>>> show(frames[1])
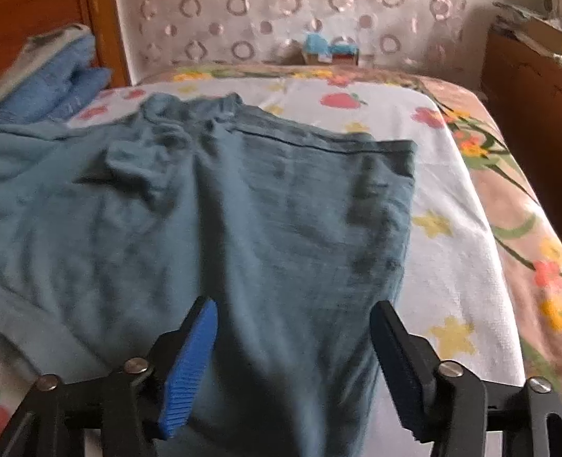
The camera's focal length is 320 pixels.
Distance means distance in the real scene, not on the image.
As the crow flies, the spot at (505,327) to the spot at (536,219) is 606 millimeters.
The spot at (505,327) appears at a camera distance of 129 millimeters.
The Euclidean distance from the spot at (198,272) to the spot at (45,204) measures 180 millimeters.
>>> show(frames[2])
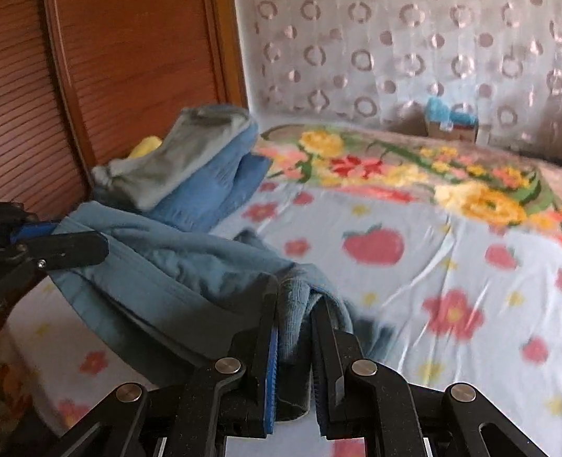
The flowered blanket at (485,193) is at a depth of 937 millimeters.
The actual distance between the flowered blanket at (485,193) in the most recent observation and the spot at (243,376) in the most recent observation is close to 1122 millimeters.
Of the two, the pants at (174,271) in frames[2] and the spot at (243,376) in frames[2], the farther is the pants at (174,271) in frames[2].
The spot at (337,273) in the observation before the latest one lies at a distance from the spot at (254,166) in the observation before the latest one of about 117 millimeters.
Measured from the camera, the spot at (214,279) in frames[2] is 173 millimeters away.
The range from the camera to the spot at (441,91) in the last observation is 1680 millimeters.
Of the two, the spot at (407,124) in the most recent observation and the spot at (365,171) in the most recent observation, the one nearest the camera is the spot at (365,171) in the most recent observation.
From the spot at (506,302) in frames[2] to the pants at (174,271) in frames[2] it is 326 millimeters.
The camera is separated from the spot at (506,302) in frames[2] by 281 millimeters.
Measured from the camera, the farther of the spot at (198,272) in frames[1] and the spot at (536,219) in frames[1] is the spot at (536,219) in frames[1].
